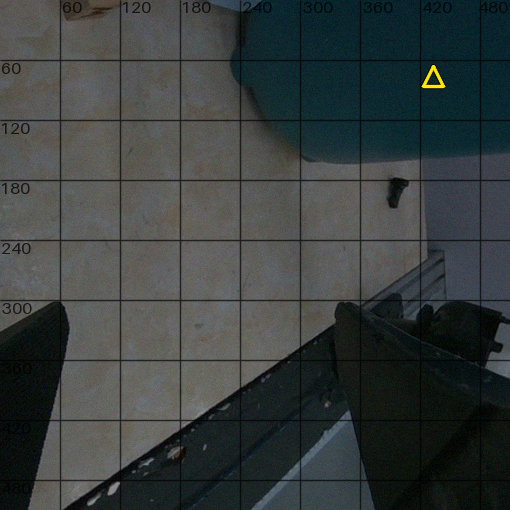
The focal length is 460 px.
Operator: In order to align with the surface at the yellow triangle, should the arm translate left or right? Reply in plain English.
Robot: Right, that's it.
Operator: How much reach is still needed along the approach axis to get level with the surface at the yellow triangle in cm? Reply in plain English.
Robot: About 20.1 centimetres along the axis.
